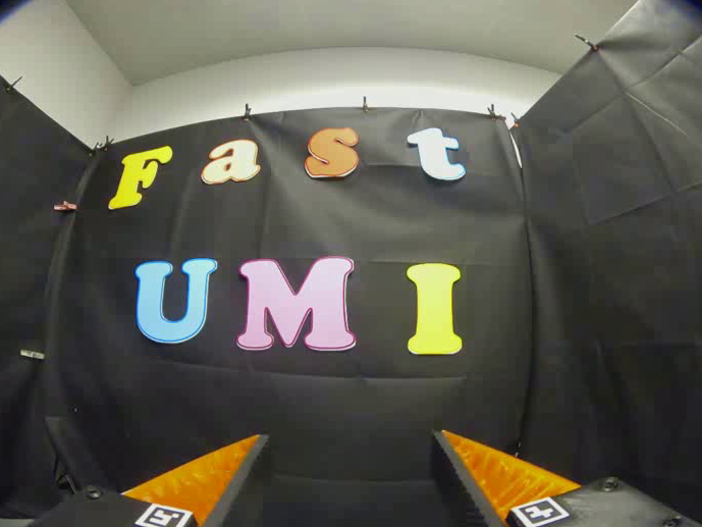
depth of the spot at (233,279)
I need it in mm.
995 mm

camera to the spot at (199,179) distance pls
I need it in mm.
1158 mm

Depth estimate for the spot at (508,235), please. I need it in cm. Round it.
100 cm

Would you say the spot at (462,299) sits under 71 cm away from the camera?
No

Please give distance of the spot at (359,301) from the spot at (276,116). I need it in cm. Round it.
95 cm

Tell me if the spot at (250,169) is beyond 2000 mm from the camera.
No

